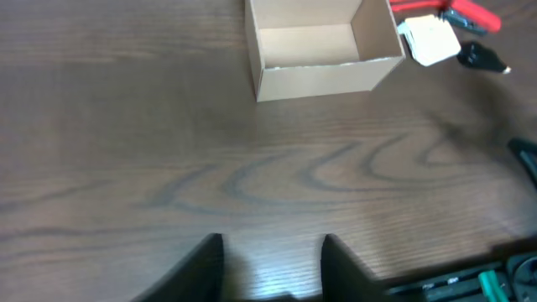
To bring the fingertips to the box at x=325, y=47, the gripper must move 9 centimetres to the right, 3 centimetres up and 42 centimetres forward.
